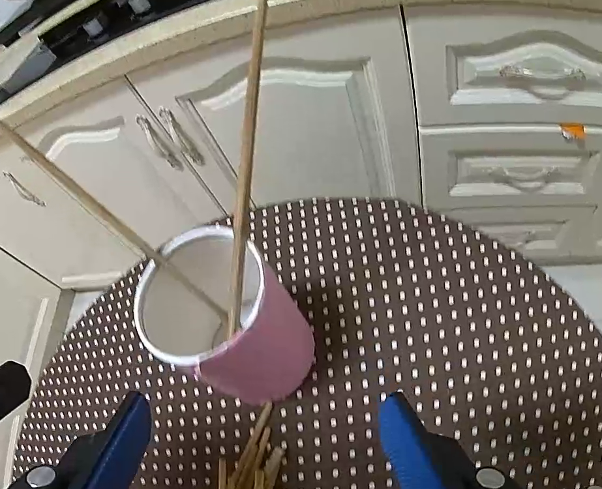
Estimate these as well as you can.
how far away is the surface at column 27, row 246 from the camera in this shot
101.4 centimeters
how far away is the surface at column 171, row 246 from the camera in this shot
23.1 centimeters
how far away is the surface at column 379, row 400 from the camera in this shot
25.6 centimeters
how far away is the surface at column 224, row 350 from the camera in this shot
18.8 centimeters
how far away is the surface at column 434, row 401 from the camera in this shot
24.6 centimeters
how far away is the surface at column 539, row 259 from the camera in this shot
90.9 centimeters
